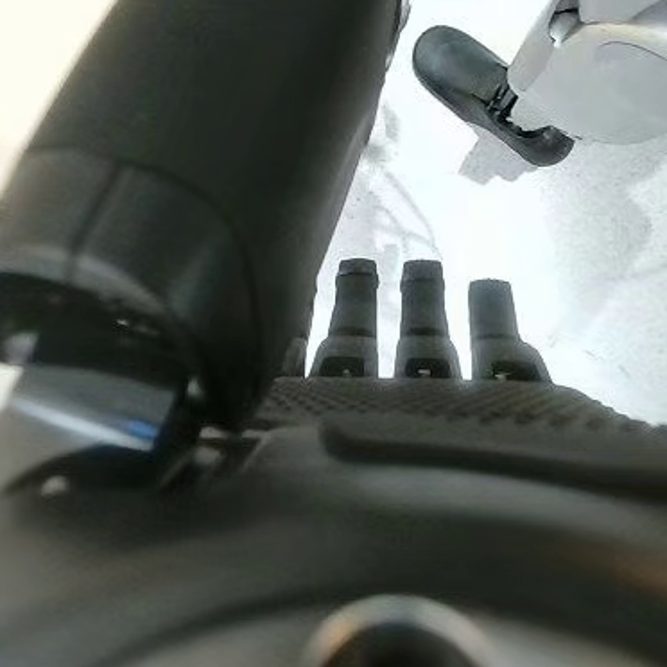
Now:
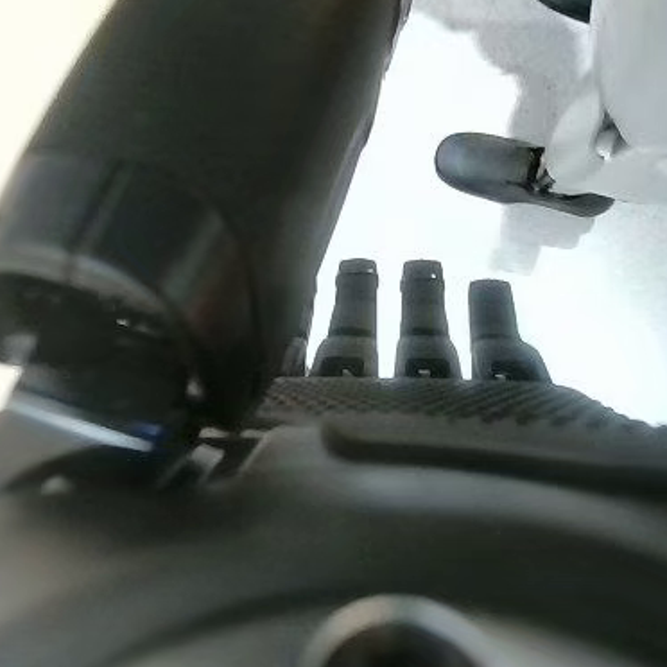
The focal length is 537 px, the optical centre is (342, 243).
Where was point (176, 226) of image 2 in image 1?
on the gripper
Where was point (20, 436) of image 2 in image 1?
on the gripper
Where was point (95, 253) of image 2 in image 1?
on the gripper
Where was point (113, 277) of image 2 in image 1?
on the gripper
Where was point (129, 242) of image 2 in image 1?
on the gripper
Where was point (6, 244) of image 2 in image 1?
on the gripper
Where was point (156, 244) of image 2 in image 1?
on the gripper
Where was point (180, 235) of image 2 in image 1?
on the gripper
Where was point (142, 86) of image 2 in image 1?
on the gripper
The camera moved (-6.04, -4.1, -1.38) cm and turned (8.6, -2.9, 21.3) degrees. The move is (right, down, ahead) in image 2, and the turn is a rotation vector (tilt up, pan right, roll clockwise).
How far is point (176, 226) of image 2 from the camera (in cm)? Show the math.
Same point in image 1: it moves with the camera, so can't triangulate
Estimated depth ≈ 5.0 cm
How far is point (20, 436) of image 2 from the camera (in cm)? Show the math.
Same point in image 1: it moves with the camera, so can't triangulate
Estimated depth ≈ 5.7 cm
